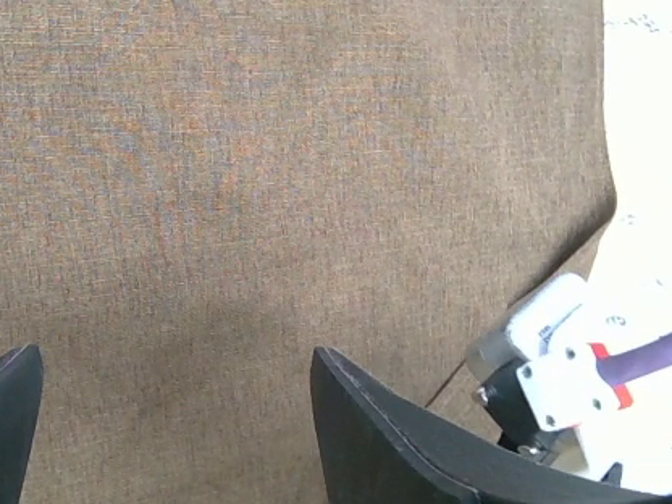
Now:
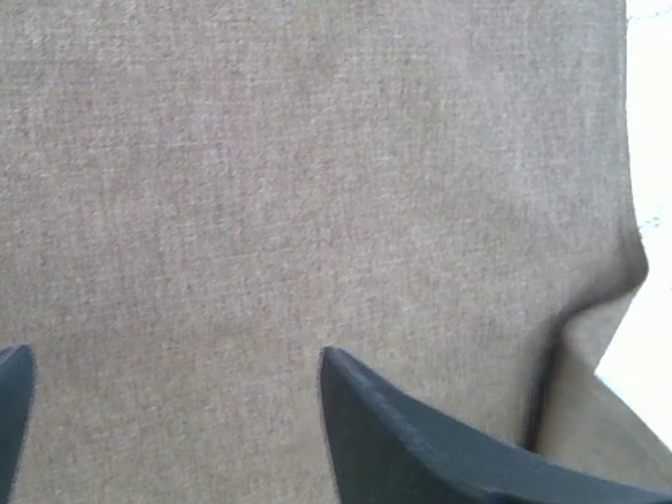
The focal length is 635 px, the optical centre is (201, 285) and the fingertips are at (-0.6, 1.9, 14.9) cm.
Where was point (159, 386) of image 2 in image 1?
[157, 368]
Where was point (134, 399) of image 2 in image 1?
[134, 381]
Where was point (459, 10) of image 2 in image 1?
[447, 11]
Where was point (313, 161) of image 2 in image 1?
[308, 152]
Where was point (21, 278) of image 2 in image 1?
[25, 259]
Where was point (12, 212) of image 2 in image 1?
[17, 193]
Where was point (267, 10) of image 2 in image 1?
[265, 4]
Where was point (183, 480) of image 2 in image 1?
[179, 462]
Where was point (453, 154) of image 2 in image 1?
[442, 149]
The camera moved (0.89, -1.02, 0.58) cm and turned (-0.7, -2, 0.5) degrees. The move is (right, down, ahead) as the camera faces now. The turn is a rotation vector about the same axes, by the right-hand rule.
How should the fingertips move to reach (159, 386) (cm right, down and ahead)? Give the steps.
In image 1: (157, 368)
Lens distortion: small
Without the rotation = (157, 368) rotated by (0.7, 2, -0.5) degrees = (180, 360)
Disparity in y = 360 − 386 = -26 px
Pixels from centre = 360 − 285 = 75 px
Depth = (focal length × move down − pixels from centre × move ahead) ÷ disparity = (635 × (-1.02) − 75 × 0.58) ÷ (-26) = (-647.7 − 43.5) ÷ (-26) = -691.2 ÷ (-26) = 26.6 cm
Right of the camera = (x − centre x) × depth ÷ focal length = (159 − 201) × 26.6 ÷ 635 = -1.8 cm
Down from the camera = (y − centre y) × depth ÷ focal length = (386 − 285) × 26.6 ÷ 635 = 4.2 cm
Offset = (right, down, depth) − fingertips = (-1.8, 4.2, 26.6) − (-0.6, 1.9, 14.9) = (-1.2, 2.3, 11.7) cm
Between the fingers? no
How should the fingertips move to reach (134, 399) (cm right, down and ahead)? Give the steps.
In image 1: (134, 381)
Lens distortion: small
Without the rotation = (134, 381) rotated by (0.7, 2, -0.5) degrees = (157, 373)
Disparity in y = 373 − 399 = -26 px
Pixels from centre = 373 − 285 = 88 px
Depth = (focal length × move down − pixels from centre × move ahead) ÷ disparity = (635 × (-1.02) − 88 × 0.58) ÷ (-26) = (-647.7 − 51.04) ÷ (-26) = -698.74 ÷ (-26) = 26.9 cm
Right of the camera = (x − centre x) × depth ÷ focal length = (134 − 201) × 26.9 ÷ 635 = -2.8 cm
Down from the camera = (y − centre y) × depth ÷ focal length = (399 − 285) × 26.9 ÷ 635 = 4.8 cm
Offset = (right, down, depth) − fingertips = (-2.8, 4.8, 26.9) − (-0.6, 1.9, 14.9) = (-2.2, 2.9, 12.0) cm
Between the fingers? no
